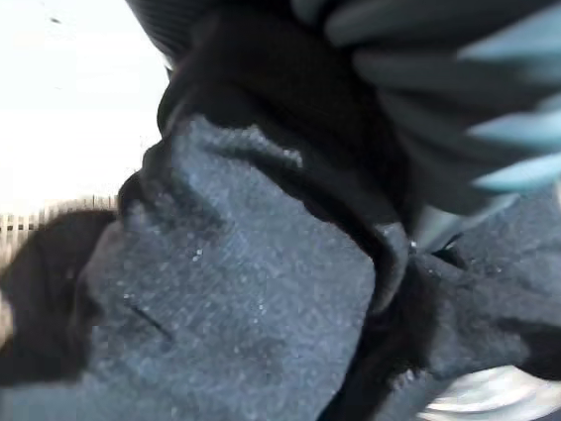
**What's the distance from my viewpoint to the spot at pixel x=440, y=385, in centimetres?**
7.2 cm

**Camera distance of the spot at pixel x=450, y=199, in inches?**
2.6 in

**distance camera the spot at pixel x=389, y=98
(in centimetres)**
6.2 cm

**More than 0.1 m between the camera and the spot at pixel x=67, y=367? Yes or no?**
No

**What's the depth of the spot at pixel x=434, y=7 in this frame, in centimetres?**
4.5 cm

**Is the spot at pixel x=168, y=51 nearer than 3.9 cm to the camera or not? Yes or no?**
No

